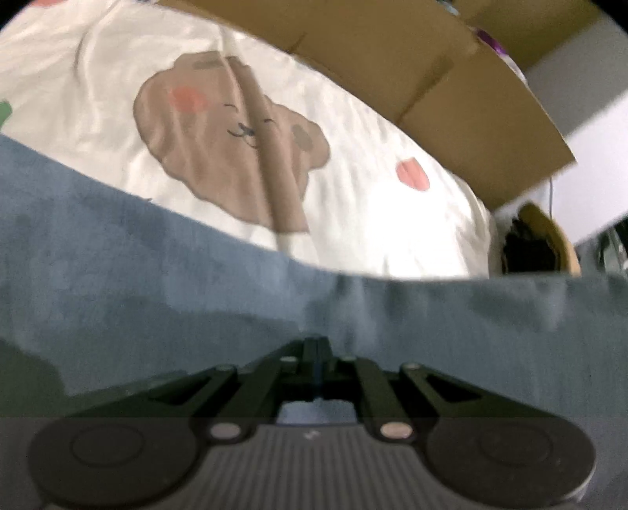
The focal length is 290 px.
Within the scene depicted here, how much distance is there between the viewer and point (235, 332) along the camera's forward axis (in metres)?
0.140

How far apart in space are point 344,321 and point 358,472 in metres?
0.122

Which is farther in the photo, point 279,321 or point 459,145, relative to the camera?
point 459,145

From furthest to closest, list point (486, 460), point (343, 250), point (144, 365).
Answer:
point (343, 250) > point (144, 365) > point (486, 460)

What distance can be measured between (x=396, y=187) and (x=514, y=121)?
23.7 centimetres

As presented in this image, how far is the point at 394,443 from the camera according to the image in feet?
0.174

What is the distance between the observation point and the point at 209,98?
0.197m

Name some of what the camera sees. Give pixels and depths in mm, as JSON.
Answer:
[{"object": "jeans", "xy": [196, 297], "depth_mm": 137}, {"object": "bear-print sheet", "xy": [373, 219], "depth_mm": 243}, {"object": "flattened cardboard sheet", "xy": [451, 79], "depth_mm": 306}]

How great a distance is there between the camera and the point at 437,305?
0.579 feet

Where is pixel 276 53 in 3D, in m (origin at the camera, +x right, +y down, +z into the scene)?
(-0.049, -0.285, 0.293)

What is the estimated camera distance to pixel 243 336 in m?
0.141

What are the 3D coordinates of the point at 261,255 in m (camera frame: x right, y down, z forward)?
(-0.030, -0.011, 0.164)

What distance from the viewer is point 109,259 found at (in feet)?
0.389

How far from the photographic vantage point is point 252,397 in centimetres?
7.4

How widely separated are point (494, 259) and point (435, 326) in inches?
10.36

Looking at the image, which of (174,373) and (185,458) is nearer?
(185,458)

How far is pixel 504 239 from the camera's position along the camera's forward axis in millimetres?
398

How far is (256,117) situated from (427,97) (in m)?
0.277
